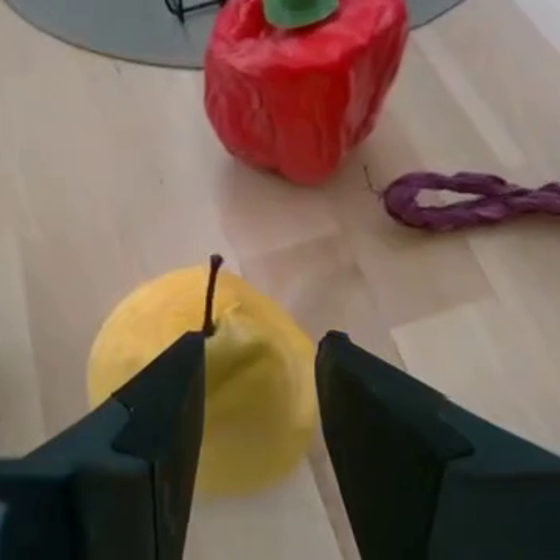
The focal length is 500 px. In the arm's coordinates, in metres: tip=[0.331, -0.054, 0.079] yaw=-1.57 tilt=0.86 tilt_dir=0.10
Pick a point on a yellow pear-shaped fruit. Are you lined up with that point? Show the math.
Yellow pear-shaped fruit: at (262, 413)
Going straight down, the gripper lands at: (263, 379)
Gap right in the picture ≈ -0.001 m
Gap up in the picture ≈ -0.005 m
Picture right, in the arm's axes = (cos(yaw), sin(yaw)) = (cos(-1.57), sin(-1.57)) = (0.001, -1.000)
Picture up, in the arm's axes = (-sin(yaw), cos(yaw)) = (1.000, 0.001)
Move = gap right * picture right + gap up * picture up = -0.001 * (0.001, -1.000) + (-0.005) * (1.000, 0.001) = (-0.005, 0.001) m
Target = tip + move = (0.331, -0.054) + (-0.005, 0.001) = (0.326, -0.053) m
Length of the move = sqrt((-0.005)^2 + 0.001^2) = 0.005 m
Lined up (within 0.02 m)? 0.005 < 0.02, so yes
